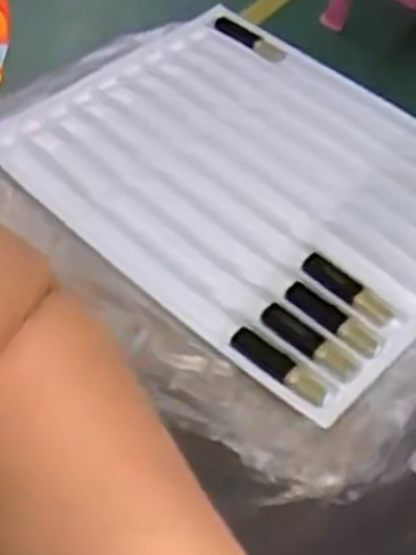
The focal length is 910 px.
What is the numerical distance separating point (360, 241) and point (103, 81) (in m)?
0.309

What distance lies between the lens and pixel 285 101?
897 millimetres

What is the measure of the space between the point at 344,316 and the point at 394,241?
0.334 ft

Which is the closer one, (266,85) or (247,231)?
(247,231)

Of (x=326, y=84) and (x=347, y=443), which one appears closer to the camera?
(x=347, y=443)

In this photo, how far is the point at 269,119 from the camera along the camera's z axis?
874 millimetres

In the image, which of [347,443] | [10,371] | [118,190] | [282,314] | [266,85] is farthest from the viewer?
[266,85]

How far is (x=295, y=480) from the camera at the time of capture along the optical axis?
62.8 centimetres

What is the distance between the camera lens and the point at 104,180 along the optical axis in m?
0.814

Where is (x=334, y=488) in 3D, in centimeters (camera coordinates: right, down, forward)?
(8.7, 14.3, 63.1)

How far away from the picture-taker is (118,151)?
2.735ft

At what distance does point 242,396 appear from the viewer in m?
0.667

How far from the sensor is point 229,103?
0.886 metres

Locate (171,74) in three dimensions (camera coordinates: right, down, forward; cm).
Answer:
(-3.7, -20.7, 91.7)

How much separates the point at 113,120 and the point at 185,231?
15.3cm

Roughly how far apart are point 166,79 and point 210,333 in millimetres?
319

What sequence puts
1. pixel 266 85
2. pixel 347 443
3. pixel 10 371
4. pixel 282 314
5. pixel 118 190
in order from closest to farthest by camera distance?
pixel 10 371
pixel 347 443
pixel 282 314
pixel 118 190
pixel 266 85

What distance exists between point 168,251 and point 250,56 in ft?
0.942

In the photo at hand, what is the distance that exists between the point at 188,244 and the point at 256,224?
0.204ft

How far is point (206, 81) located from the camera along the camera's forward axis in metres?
0.912

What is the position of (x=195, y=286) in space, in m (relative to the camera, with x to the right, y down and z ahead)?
(-0.010, 0.007, 0.745)

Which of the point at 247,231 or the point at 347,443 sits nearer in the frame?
the point at 347,443

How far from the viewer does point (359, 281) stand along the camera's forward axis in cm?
74.6
